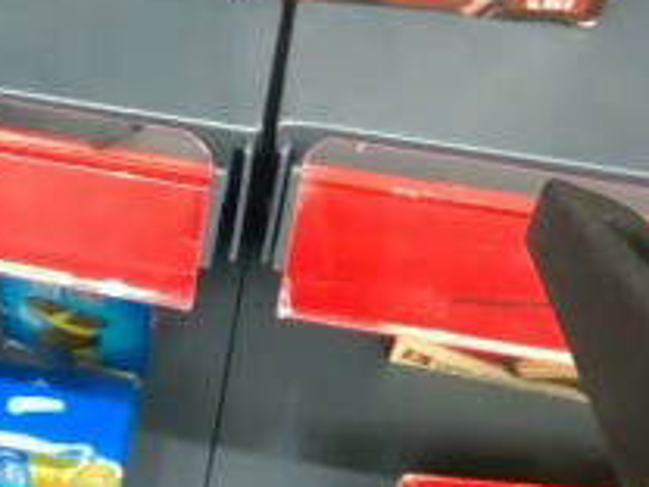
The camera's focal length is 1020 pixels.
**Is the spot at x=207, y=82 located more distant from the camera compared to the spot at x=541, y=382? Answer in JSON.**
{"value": false}

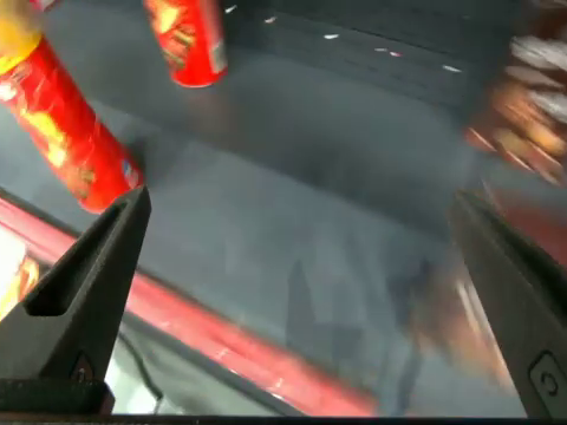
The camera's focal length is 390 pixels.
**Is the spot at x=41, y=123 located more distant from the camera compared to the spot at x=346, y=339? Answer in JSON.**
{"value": false}

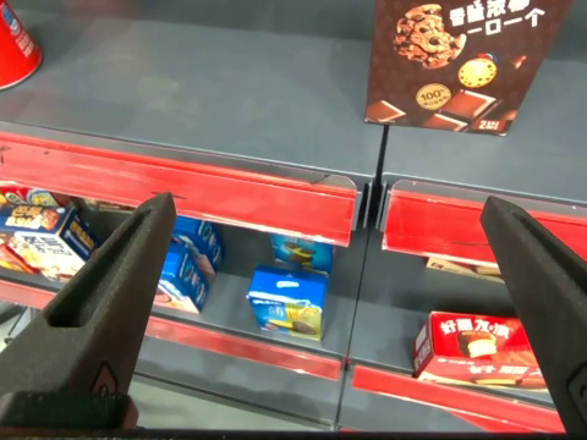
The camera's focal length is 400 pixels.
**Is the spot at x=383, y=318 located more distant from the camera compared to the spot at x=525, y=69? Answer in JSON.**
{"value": true}

